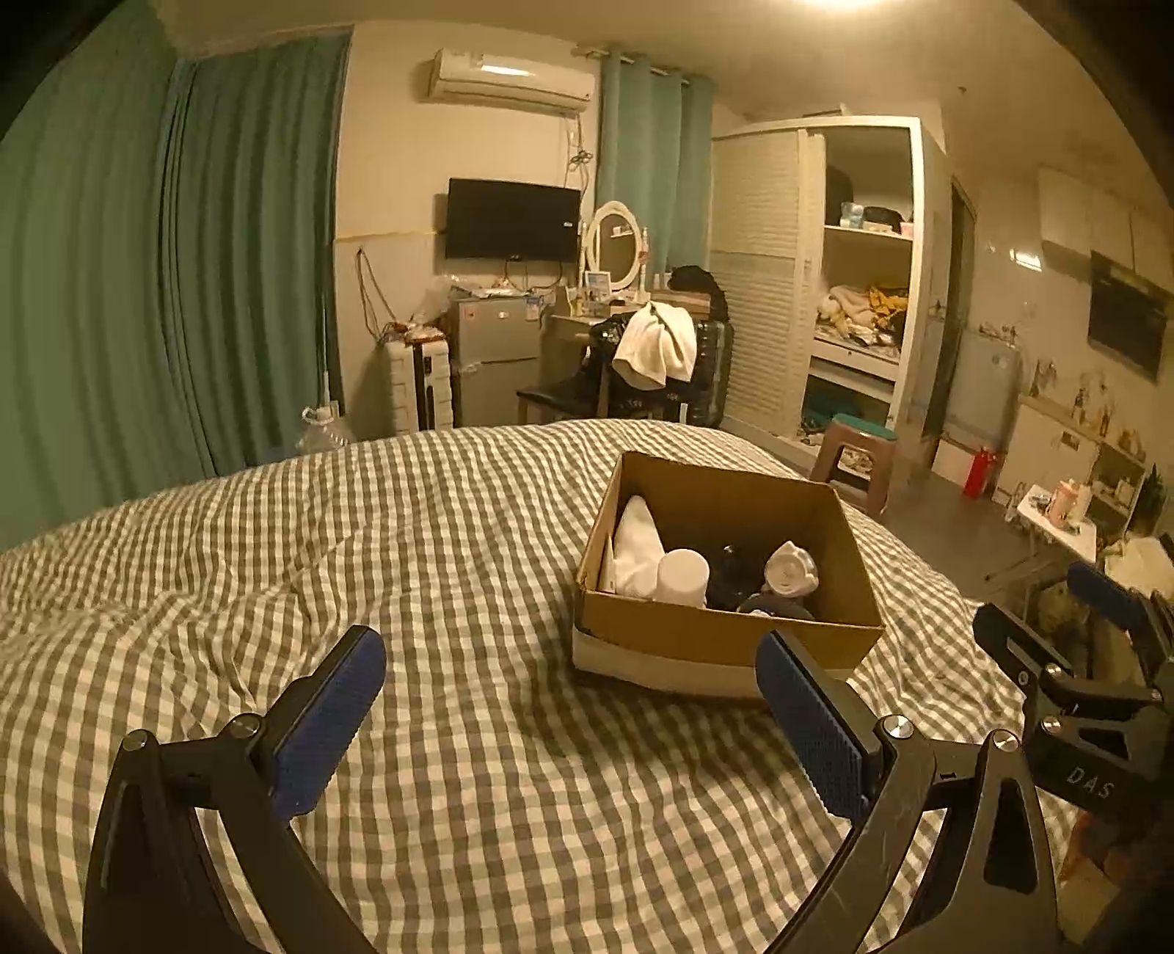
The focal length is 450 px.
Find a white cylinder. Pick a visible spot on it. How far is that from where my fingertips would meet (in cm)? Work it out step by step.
Where the fingertips would meet: at (568, 621), depth ≈ 13.1 cm
White cylinder: at (682, 574), depth ≈ 25.6 cm
Forward = object depth - fingertip depth = 25.6 - 13.1 = 12.5 cm
Right of the fingertips ≈ 6.6 cm
Down from the fingertips ≈ 0.7 cm
Distance = sqrt(forward^2 + right^2 + down^2) = sqrt(12.5^2 + 6.6^2 + 0.7^2) = 14.2 cm
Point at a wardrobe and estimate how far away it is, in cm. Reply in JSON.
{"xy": [776, 246], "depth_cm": 209.4}
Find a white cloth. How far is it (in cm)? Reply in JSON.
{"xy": [658, 346], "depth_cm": 132.7}
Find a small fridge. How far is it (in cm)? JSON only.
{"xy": [495, 336], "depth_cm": 191.4}
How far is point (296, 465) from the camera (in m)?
0.506
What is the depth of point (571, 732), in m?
0.279
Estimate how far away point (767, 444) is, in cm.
251.3
